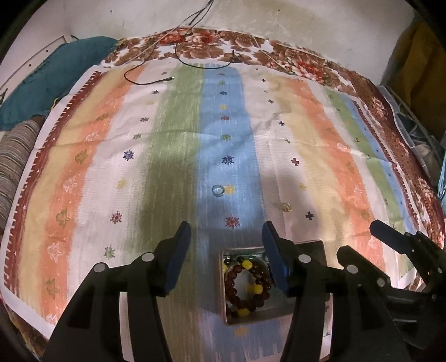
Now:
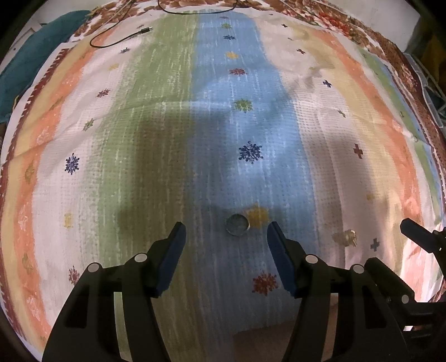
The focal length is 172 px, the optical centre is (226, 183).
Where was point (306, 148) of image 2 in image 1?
[258, 159]
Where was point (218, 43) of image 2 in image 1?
[216, 97]
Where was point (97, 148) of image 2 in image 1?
[148, 149]
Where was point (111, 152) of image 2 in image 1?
[157, 152]
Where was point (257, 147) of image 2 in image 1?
[231, 157]
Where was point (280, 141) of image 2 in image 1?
[243, 155]
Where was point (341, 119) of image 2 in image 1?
[285, 144]
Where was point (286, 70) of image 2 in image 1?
[255, 117]
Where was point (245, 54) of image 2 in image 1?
[231, 106]
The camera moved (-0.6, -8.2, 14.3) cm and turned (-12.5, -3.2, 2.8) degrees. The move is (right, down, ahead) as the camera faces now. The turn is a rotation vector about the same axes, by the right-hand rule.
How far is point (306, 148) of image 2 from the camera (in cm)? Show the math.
In image 1: (258, 159)
Lens distortion: too large to triangulate
Depth: about 15.8 cm
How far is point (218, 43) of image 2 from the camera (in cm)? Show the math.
In image 1: (216, 97)
Lens distortion: too large to triangulate
Depth: about 20.6 cm
